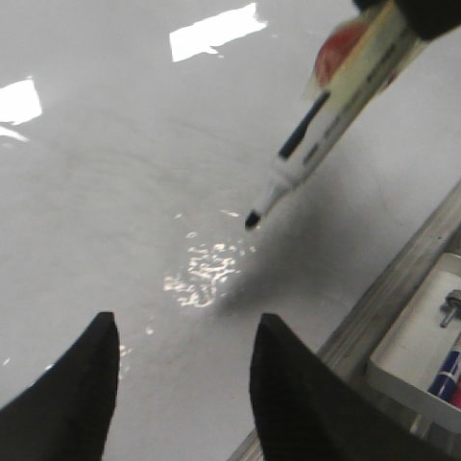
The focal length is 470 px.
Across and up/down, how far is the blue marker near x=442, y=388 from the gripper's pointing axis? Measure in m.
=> 0.220 m right and 0.209 m down.
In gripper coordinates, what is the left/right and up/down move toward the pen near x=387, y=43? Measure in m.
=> 0.067 m right and 0.068 m up.
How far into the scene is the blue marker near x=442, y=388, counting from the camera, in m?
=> 0.403 m.
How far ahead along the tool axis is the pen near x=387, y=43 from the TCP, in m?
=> 0.066 m.
